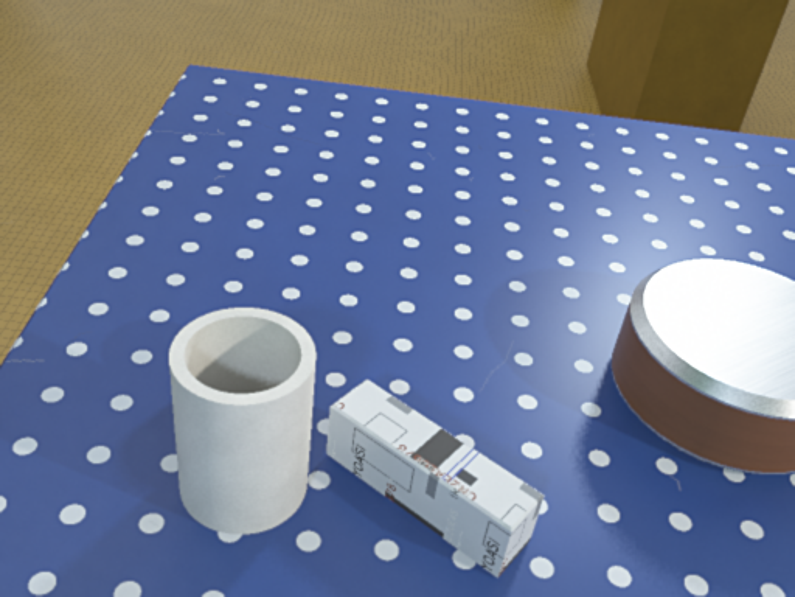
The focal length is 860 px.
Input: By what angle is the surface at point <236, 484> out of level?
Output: About 90°
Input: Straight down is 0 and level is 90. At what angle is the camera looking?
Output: About 52°
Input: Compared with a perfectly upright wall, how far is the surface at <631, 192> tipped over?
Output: About 90°
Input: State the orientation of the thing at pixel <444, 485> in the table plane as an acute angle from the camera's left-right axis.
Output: About 39°
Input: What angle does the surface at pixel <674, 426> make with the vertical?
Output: About 0°
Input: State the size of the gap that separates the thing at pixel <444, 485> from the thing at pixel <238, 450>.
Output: About 9 mm
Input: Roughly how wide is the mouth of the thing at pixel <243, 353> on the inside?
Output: About 32 mm
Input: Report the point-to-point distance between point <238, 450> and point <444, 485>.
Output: About 60 mm
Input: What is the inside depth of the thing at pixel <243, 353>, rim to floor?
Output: About 51 mm
